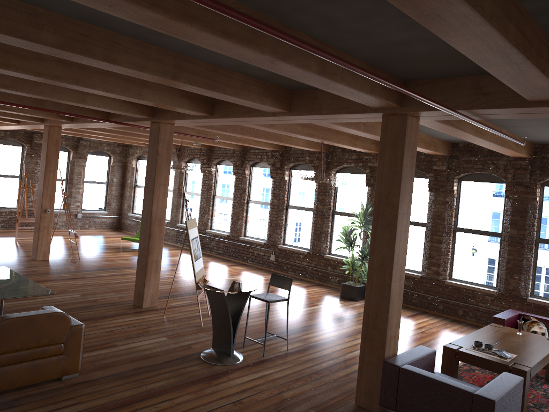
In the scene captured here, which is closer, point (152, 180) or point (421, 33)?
point (421, 33)

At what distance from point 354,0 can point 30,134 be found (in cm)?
1468

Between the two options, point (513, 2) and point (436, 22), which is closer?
point (436, 22)

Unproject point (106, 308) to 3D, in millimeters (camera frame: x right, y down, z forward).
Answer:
(-2697, 2000, 7621)

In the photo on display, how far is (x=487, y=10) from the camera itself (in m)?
2.31

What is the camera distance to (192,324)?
7.22 m

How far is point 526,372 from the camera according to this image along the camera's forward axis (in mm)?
4965

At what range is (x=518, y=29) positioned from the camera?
8.77 ft

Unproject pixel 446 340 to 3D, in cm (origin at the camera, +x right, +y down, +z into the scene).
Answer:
(277, 252, 765)

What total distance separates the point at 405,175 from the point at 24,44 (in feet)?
11.9

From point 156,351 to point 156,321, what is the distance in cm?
125

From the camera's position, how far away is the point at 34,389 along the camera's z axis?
15.4 ft

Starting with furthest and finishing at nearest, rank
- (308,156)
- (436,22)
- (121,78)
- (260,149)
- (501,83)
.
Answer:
1. (260,149)
2. (308,156)
3. (121,78)
4. (501,83)
5. (436,22)

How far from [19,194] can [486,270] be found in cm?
1196

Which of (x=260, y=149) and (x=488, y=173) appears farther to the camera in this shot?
(x=260, y=149)

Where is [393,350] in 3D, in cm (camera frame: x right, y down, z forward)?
(125, 174, 499)

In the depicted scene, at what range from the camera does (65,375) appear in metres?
4.95

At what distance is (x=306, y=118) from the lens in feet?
19.2

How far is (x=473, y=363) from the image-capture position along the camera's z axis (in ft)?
17.5

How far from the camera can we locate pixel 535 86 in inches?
135

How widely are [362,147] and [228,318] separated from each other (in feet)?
16.7

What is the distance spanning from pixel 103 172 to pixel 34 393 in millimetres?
13363

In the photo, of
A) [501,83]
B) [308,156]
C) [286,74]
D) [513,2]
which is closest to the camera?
[513,2]
